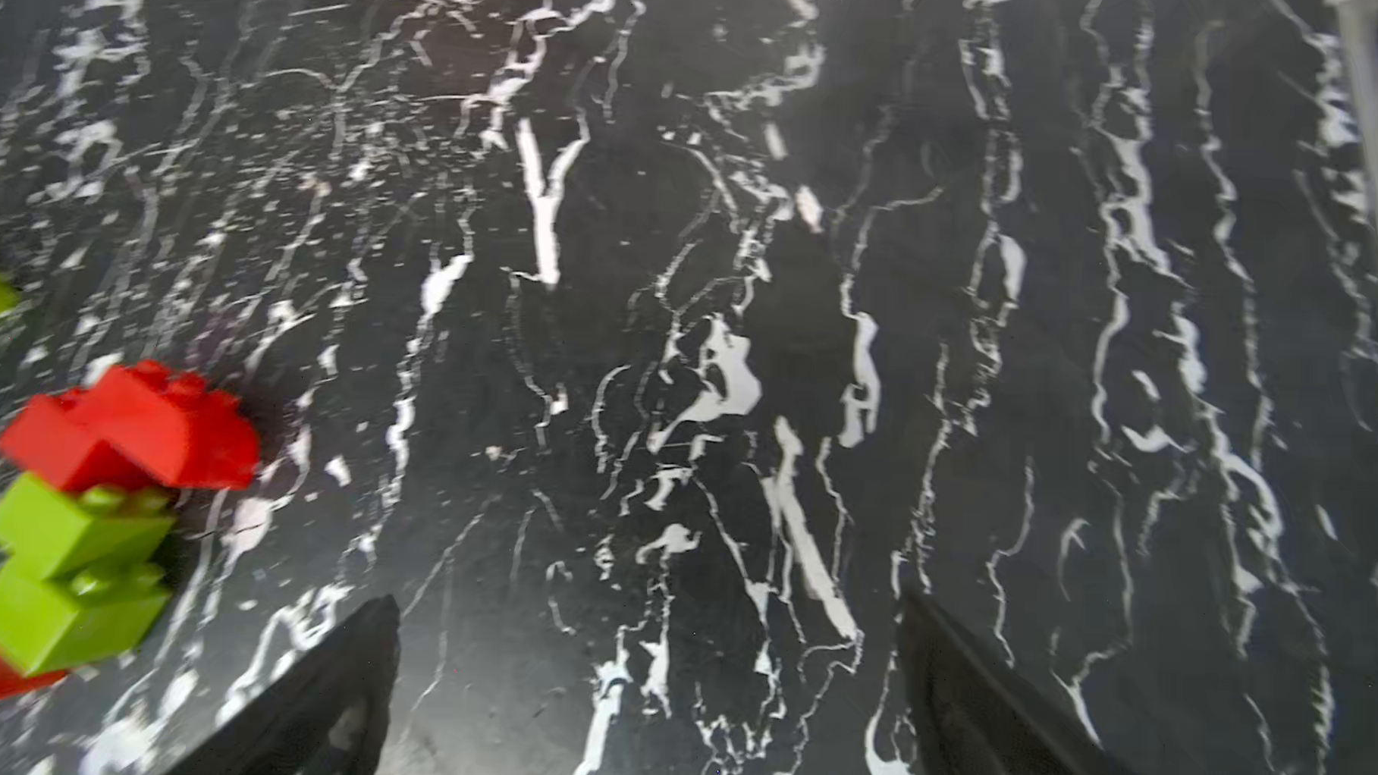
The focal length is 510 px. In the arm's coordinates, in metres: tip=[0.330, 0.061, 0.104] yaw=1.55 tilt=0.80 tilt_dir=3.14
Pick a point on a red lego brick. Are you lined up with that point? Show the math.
Red lego brick: at (46, 443)
Spot straight below the gripper: (658, 579)
Gap right in the image ≈ -0.202 m
Gap up in the image ≈ 0.040 m
Image right, in the arm's axes = (cos(yaw), sin(yaw)) = (cos(1.55), sin(1.55)) = (0.021, 1.000)
Image up, in the arm's axes = (-sin(yaw), cos(yaw)) = (-1.000, 0.021)
Move = gap right × image right + gap up × image up = -0.202 × (0.021, 1.000) + 0.040 × (-1.000, 0.021) = (-0.044, -0.201) m
New position = tip + move = (0.330, 0.061) + (-0.044, -0.201) = (0.286, -0.140) m
Distance to move = √((-0.044)² + (-0.201)²) = 0.206 m
Lined up (within 0.02 m)? 0.206 ≥ 0.02, so no
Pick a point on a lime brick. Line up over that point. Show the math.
Lime brick: at (57, 531)
Spot straight below the gripper: (658, 579)
Gap right in the image ≈ -0.187 m
Gap up in the image ≈ 0.014 m
Image right, in the arm's axes = (cos(yaw), sin(yaw)) = (cos(1.55), sin(1.55)) = (0.021, 1.000)
Image up, in the arm's axes = (-sin(yaw), cos(yaw)) = (-1.000, 0.021)
Move = gap right × image right + gap up × image up = -0.187 × (0.021, 1.000) + 0.014 × (-1.000, 0.021) = (-0.018, -0.187) m
New position = tip + move = (0.330, 0.061) + (-0.018, -0.187) = (0.312, -0.126) m
Distance to move = √((-0.018)² + (-0.187)²) = 0.188 m
Already lined up (within 0.02 m)? 0.188 ≥ 0.02, so no
